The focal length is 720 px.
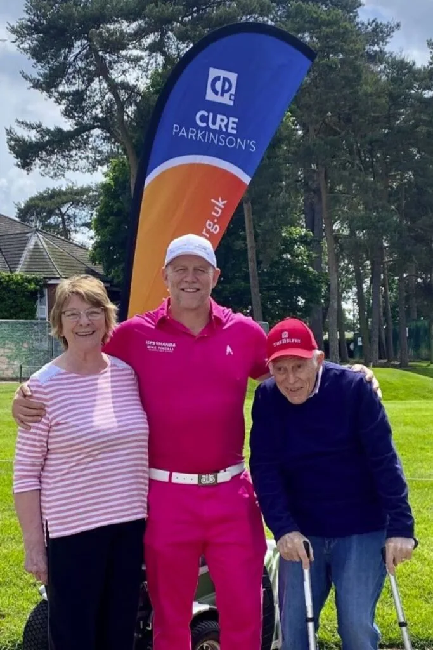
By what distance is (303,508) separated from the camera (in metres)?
3.05

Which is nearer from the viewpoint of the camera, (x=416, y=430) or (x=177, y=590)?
(x=177, y=590)

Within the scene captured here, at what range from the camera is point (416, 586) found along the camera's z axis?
5.12m

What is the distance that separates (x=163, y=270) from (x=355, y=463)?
126cm

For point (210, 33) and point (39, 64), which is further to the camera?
point (39, 64)

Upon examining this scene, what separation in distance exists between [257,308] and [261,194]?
4.67m

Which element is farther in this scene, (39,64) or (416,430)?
(39,64)

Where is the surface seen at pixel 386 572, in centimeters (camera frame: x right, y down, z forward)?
(73, 106, 307)

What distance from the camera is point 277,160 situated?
29047 millimetres

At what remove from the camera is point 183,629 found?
3178 millimetres

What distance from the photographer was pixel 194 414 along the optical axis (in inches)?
122

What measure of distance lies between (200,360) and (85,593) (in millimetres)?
1070

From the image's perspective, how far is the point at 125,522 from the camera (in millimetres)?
2969

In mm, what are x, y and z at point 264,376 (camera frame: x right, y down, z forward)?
(228, 248, 3447)

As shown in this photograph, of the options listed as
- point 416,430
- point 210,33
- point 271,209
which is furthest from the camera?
point 271,209

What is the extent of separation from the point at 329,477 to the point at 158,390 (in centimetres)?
82

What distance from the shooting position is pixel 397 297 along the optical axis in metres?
57.8

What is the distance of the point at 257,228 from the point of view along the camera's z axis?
30.6m

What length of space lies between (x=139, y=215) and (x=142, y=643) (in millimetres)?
2861

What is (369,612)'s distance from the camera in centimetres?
300

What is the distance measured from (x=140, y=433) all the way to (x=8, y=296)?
86.8 feet

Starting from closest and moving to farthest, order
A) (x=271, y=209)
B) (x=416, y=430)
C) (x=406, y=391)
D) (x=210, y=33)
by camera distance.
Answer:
(x=210, y=33) → (x=416, y=430) → (x=406, y=391) → (x=271, y=209)

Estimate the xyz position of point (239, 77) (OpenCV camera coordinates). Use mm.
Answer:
(168, -1769, 5133)
